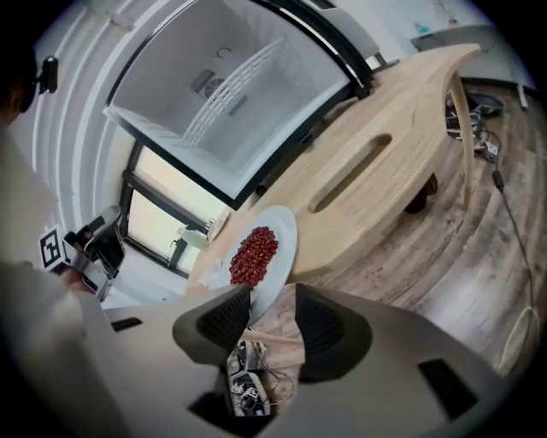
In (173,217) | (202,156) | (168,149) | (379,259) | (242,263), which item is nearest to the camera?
(242,263)

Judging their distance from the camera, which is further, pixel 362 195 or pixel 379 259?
pixel 379 259

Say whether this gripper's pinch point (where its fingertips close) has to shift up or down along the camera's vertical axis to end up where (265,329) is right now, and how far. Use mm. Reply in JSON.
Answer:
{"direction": "down", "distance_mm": 856}

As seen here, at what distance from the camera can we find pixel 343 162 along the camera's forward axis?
12.9 cm

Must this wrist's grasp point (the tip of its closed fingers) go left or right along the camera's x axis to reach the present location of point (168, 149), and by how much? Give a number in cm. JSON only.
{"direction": "left", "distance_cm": 20.7}

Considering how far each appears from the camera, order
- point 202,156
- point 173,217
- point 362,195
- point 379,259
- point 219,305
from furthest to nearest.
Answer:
1. point 173,217
2. point 379,259
3. point 202,156
4. point 362,195
5. point 219,305

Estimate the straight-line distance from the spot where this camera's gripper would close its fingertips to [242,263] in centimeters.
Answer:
3.8

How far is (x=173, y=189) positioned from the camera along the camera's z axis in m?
1.011

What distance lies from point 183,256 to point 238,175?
1491 millimetres

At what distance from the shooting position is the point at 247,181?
0.865 ft

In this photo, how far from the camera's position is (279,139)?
0.817ft

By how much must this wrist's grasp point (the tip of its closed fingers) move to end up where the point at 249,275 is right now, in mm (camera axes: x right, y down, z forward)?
(-16, 0, 13)

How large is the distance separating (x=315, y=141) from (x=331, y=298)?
0.910 feet

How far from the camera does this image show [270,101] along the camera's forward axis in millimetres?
333

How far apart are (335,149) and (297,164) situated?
9.0cm

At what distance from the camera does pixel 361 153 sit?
119 mm

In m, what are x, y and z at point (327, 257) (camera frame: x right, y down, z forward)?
(0.036, 0.024, 0.081)

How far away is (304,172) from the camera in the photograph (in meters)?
0.192

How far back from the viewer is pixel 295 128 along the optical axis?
0.731 feet

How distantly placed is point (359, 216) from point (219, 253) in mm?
318

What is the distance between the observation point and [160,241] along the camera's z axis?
1.243m

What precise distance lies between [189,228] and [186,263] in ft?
1.946

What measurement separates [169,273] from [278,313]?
4.778 feet

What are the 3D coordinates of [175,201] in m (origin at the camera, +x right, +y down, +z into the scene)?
(-0.946, -0.187, 1.068)

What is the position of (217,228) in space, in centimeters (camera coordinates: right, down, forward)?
(-22.1, 3.2, 48.6)

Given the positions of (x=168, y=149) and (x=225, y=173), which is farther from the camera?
(x=225, y=173)
